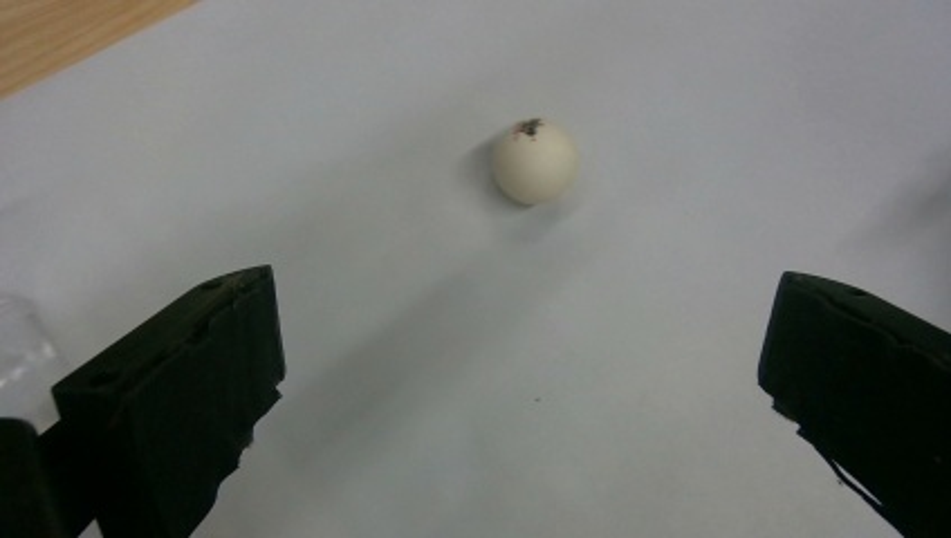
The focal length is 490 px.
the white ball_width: 0.04 meters
